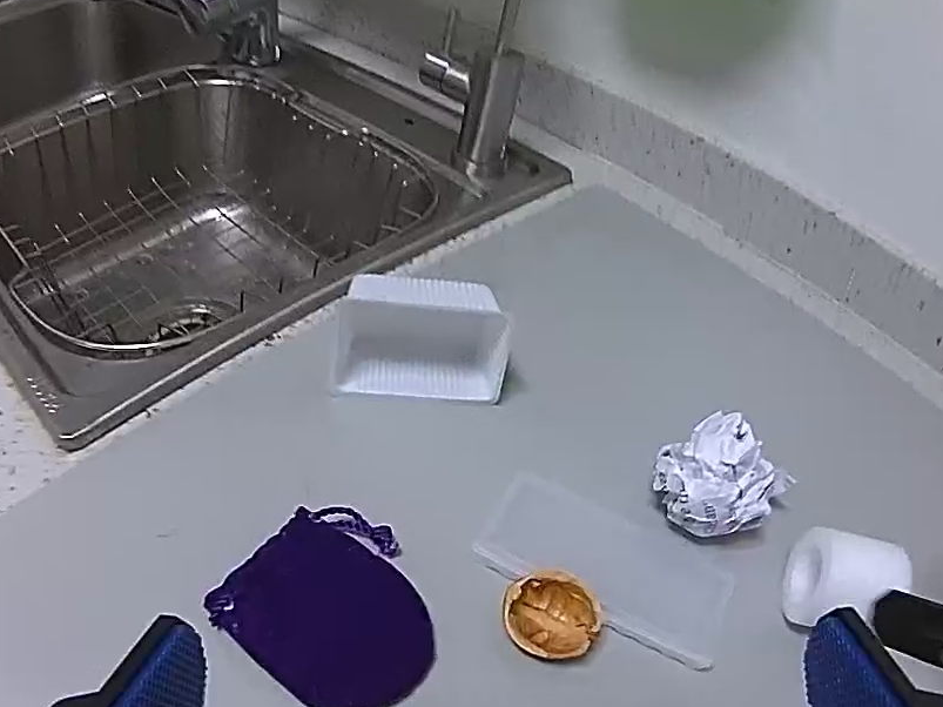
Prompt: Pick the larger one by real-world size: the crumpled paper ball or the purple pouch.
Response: the purple pouch

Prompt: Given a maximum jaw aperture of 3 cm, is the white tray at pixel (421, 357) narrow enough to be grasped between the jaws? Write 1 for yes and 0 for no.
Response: 0

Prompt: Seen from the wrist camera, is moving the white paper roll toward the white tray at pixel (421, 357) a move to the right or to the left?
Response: left

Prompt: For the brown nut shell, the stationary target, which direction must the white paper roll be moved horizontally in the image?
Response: left

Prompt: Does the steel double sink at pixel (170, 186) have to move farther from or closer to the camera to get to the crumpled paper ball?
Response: closer

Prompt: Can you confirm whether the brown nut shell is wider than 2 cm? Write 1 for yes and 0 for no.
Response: 1

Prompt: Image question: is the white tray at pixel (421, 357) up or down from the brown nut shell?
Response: up

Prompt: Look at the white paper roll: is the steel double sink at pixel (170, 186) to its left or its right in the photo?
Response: left

